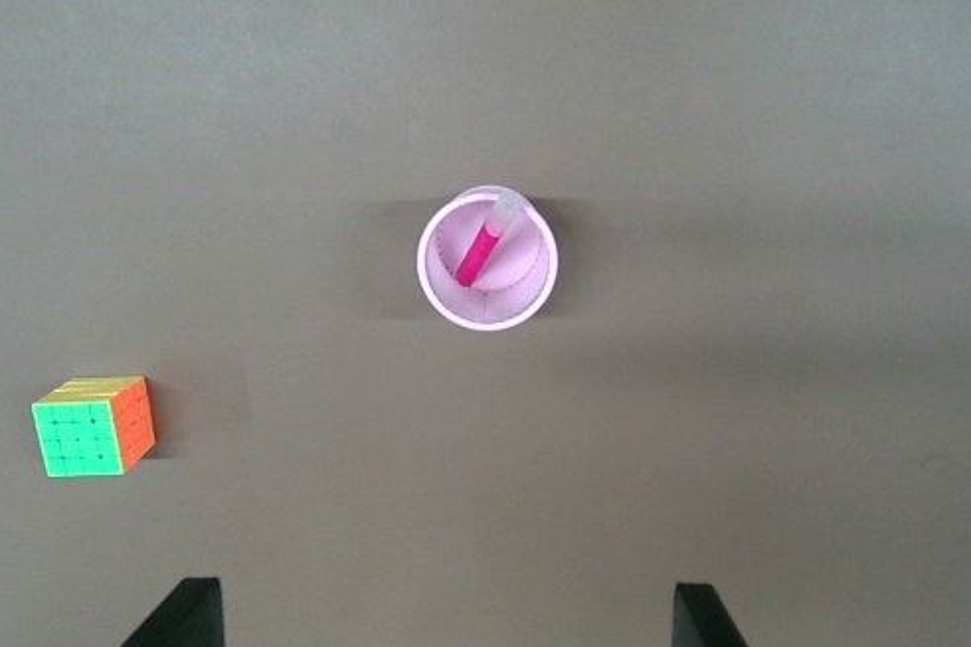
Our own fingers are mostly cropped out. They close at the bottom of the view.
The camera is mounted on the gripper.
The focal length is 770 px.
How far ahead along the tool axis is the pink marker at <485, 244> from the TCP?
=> Roughly 36.3 cm ahead of the tips.
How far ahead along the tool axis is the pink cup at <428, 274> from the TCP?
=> Roughly 34.8 cm ahead of the tips.
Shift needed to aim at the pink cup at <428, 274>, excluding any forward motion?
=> Adjust 3.5 cm left and 7.6 cm up.
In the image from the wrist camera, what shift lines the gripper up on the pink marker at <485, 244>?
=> 0.2 cm right and 9.6 cm up.
